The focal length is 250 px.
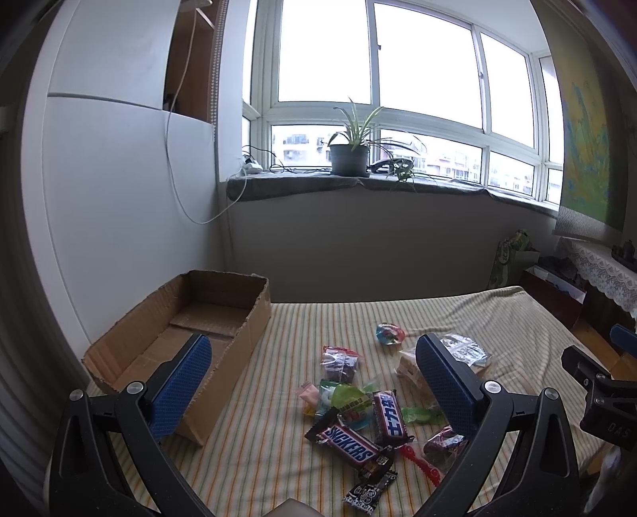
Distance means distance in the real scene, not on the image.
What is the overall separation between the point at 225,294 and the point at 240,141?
80.1cm

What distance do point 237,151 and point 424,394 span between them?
1011mm

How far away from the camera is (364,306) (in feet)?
1.34

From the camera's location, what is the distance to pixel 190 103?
0.60 m

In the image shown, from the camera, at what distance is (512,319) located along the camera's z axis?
0.34 m

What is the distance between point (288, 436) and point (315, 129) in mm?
1524

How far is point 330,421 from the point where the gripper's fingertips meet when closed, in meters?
0.13

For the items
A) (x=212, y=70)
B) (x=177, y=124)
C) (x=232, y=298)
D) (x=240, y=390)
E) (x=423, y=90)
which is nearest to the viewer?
(x=240, y=390)

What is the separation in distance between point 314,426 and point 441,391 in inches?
6.67

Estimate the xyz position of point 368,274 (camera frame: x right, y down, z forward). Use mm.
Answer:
(195, 35, 855)

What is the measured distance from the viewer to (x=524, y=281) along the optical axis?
67.1 centimetres

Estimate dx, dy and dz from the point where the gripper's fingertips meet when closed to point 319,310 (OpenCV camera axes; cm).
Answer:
(1.0, 4.0, 27.2)

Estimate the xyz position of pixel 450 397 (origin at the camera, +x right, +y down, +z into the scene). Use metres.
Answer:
(0.049, 0.048, 0.068)

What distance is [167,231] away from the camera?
18.68 inches

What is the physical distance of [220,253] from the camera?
0.81 metres

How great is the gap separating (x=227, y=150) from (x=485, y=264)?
112.4 cm

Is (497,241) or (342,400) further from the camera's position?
(497,241)

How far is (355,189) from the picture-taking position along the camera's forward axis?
2.442ft

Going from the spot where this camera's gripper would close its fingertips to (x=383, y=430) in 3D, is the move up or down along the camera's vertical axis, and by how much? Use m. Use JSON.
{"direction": "down", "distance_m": 0.119}

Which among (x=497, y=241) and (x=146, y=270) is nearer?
(x=146, y=270)

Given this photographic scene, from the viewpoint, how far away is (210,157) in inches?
26.42

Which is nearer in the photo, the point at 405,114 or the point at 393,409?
the point at 393,409

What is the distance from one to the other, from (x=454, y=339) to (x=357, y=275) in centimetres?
58.1

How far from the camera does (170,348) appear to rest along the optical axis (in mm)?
292

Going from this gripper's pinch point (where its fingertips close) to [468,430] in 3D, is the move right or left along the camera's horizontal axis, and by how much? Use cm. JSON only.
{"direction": "right", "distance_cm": 5.0}

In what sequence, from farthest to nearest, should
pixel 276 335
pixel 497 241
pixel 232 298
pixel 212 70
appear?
1. pixel 497 241
2. pixel 212 70
3. pixel 232 298
4. pixel 276 335

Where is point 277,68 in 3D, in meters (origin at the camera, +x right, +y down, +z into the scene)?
(-0.223, -1.211, 1.145)
